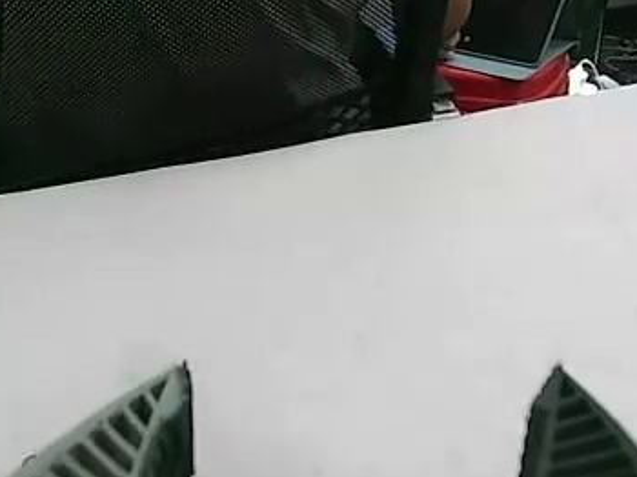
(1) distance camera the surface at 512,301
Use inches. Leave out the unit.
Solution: 14.7
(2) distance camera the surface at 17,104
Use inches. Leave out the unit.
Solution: 26.7
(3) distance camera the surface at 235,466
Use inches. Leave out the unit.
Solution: 11.7
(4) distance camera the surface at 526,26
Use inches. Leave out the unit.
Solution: 54.8
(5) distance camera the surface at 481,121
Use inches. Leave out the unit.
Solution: 20.4
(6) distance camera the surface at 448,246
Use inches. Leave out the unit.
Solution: 16.1
